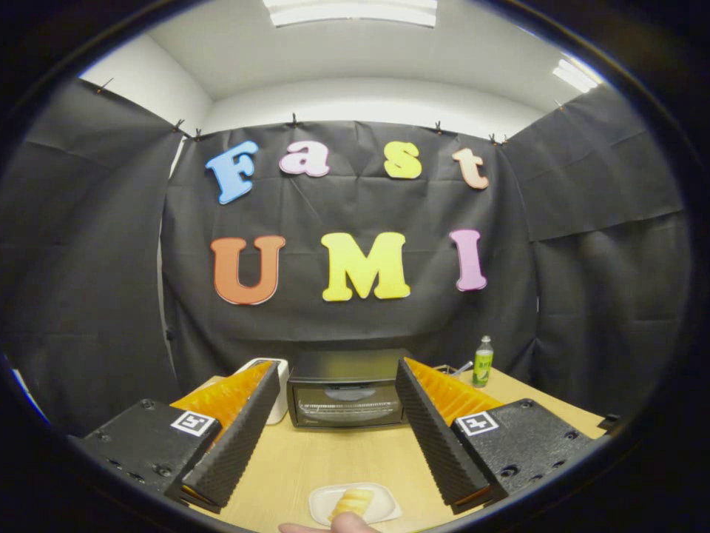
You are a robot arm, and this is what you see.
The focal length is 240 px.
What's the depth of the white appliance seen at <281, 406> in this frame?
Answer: around 47.6 cm
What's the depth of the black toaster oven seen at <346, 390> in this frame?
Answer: around 44.8 cm
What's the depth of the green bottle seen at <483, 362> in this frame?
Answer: around 61.3 cm
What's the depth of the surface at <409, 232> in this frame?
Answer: around 97.9 cm
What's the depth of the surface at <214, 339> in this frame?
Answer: around 76.4 cm
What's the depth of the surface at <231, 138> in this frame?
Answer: around 91.5 cm
